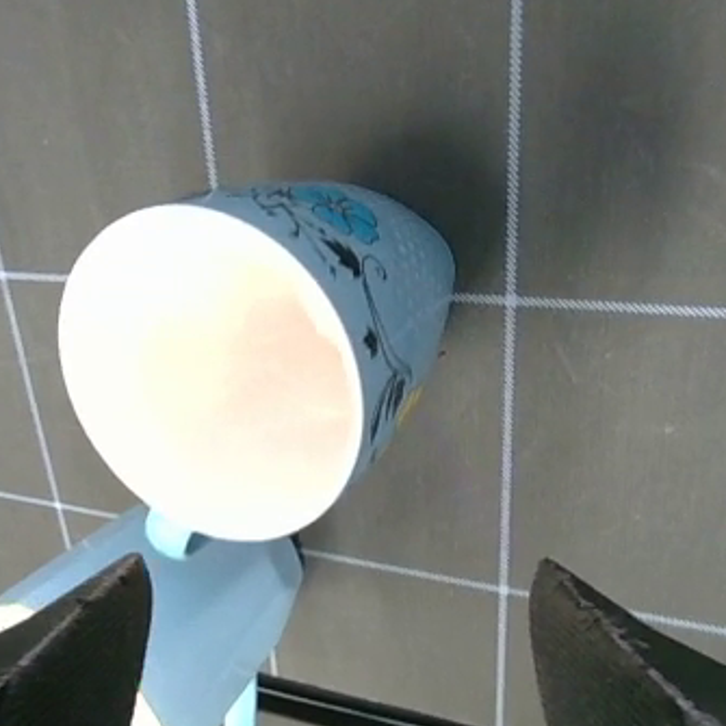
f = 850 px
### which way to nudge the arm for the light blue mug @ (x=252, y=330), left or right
Left.

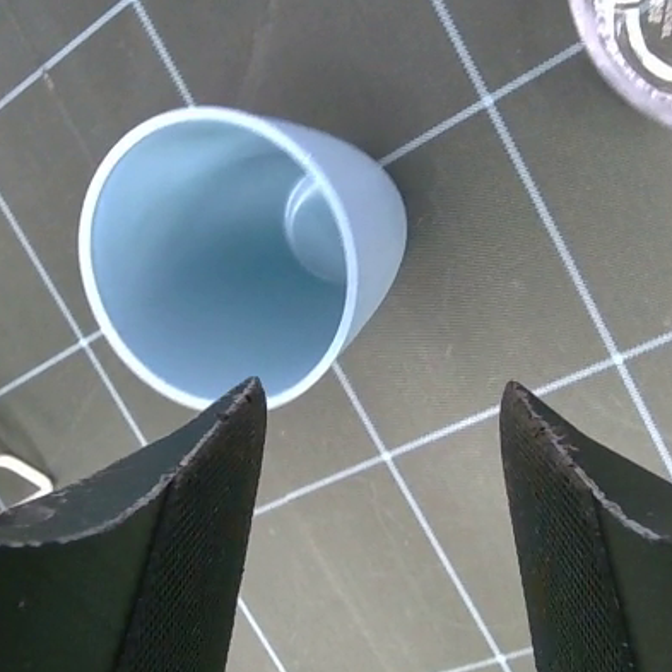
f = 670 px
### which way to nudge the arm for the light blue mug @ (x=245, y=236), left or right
Left.

